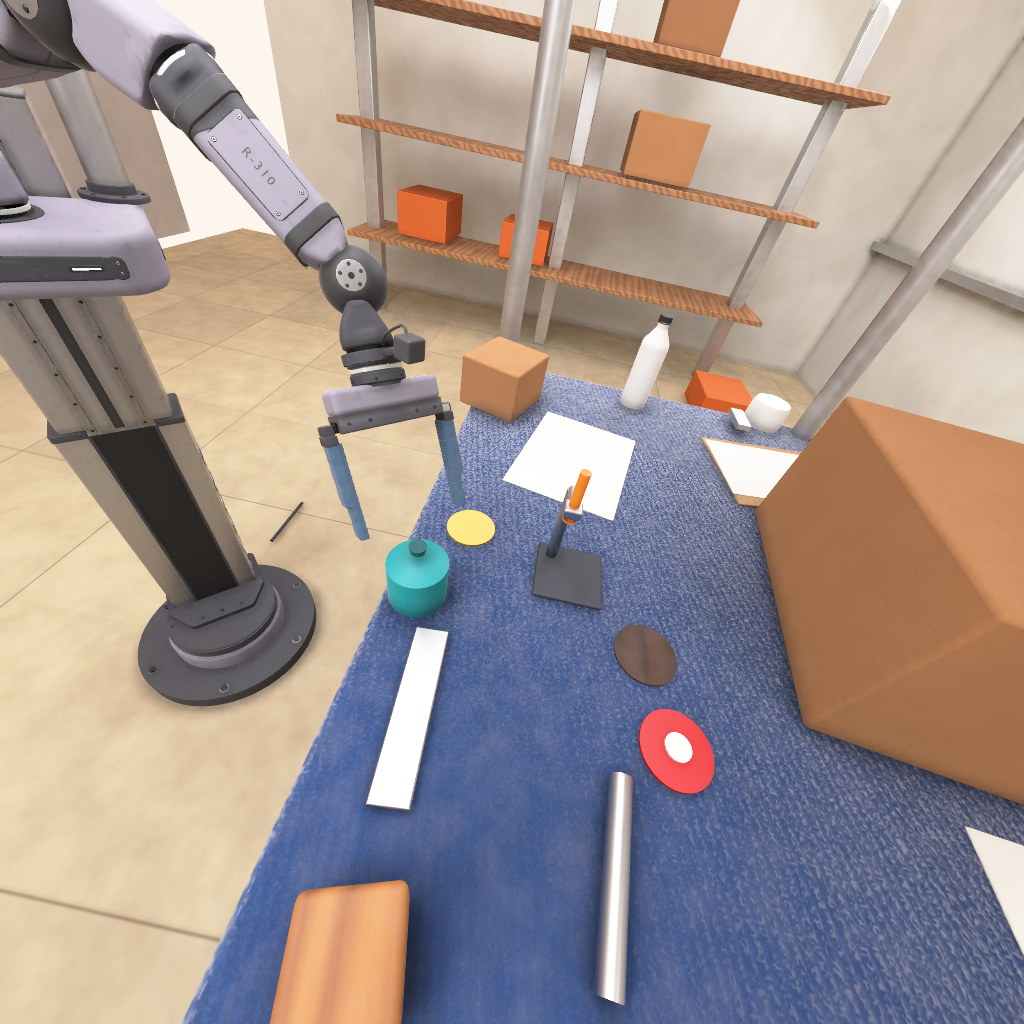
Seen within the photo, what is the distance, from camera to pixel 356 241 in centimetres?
379.7

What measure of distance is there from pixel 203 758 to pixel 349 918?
1.083 meters

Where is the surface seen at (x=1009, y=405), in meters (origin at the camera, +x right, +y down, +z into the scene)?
(2.589, -0.554, 2.123)

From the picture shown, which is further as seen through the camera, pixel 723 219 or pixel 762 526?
pixel 723 219

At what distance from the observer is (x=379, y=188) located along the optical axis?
2.941 m

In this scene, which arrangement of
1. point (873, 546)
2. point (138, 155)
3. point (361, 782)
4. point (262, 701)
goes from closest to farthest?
point (361, 782), point (873, 546), point (262, 701), point (138, 155)

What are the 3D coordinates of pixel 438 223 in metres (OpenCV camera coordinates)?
(-0.528, -2.071, 2.929)

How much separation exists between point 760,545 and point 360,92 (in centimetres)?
356.5

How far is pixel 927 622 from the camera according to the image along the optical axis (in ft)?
1.505

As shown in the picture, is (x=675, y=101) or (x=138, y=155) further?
(x=138, y=155)

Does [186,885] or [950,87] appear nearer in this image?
[186,885]

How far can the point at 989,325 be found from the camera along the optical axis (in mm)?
2308

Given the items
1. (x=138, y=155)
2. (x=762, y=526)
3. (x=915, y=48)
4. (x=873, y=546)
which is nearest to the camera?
(x=873, y=546)

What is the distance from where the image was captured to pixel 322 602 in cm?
146.2

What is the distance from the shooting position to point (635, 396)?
3.883 feet

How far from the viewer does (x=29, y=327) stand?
0.685 metres

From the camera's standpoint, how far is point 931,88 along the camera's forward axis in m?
2.677

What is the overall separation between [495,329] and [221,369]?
2.092m

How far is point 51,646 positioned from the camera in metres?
1.220

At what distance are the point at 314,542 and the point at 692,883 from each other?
1.581 meters

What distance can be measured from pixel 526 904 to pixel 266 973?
0.235 metres

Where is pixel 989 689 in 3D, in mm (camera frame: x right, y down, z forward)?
(523, 194, 447)

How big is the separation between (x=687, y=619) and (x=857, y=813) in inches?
11.93
